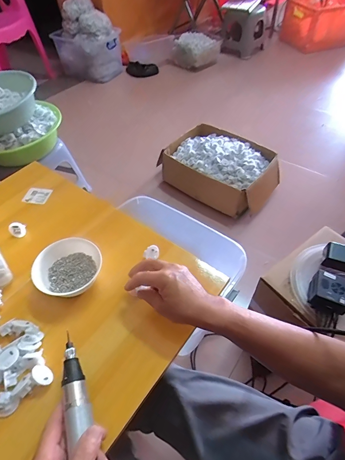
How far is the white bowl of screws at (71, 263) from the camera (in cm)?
53.7
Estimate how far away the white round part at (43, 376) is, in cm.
44.0
